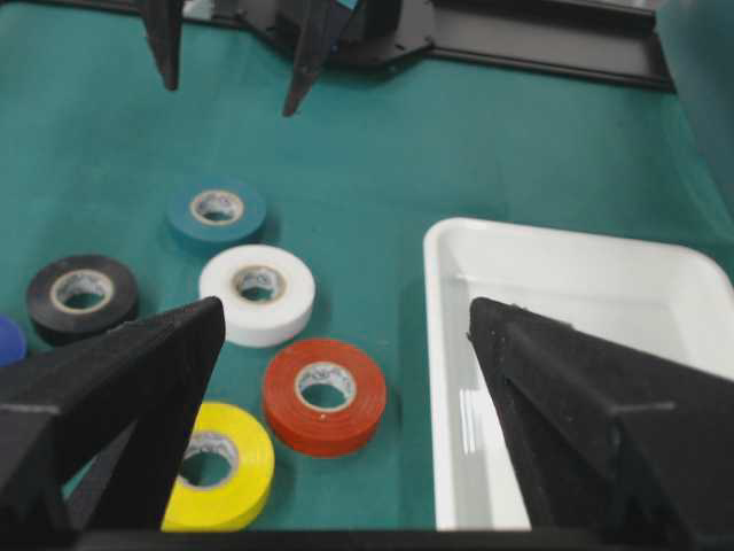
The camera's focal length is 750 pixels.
Can you measure the spot at pixel (251,315) to the spot at pixel (219,110)?
A: 25.3 cm
B: 13.5 cm
A: 25.3 cm

What is the Euclidean distance between the spot at pixel (186,480) and the spot at pixel (608,212)?
A: 40.4 cm
B: 25.7 cm
A: 40.4 cm

How far is the spot at pixel (132,408) from where the picture was taken?
A: 2.2 cm
B: 10.7 cm
C: 4.9 cm
D: 23.6 cm
B: 10.7 cm

What distance separates the spot at pixel (251,315) from the camera?
A: 73.5 cm
B: 120.5 cm
C: 44.9 cm
C: 44.9 cm

